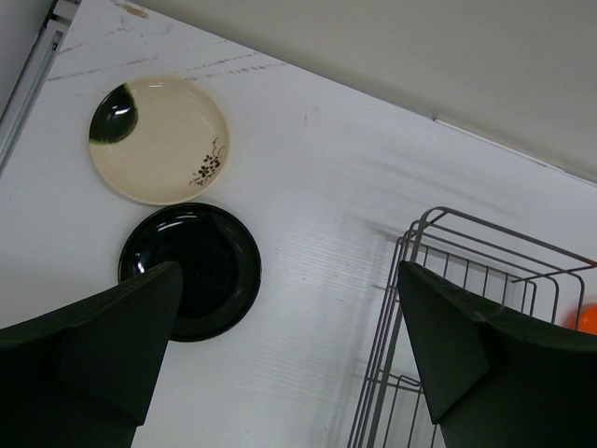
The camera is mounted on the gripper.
[request] Can you tell how far the black plate located at <201, 266> is from the camera?
A. 0.111 m
B. 0.405 m
C. 0.212 m
[reply] B.
[request] Could you check which is nearer to the camera, the surface at <522, 190> or the surface at <345, 397>?
A. the surface at <345, 397>
B. the surface at <522, 190>
[reply] A.
[request] What's the distance to the cream plate located at <159, 140> from the camera position?
A. 0.419 m
B. 0.749 m
[reply] A.
[request] How far off is the surface at <375, 140> from whoever took this picture?
A. 2.049 m
B. 0.996 m
C. 0.484 m
D. 4.215 m
[reply] C.
[request] Give me the range from the camera to the surface at <69, 197>.
A. 0.235 m
B. 0.392 m
[reply] B.
[request] Given 0.3 m, is the surface at <215, 23> nearer the camera than that?
A. No
B. Yes
[reply] A.
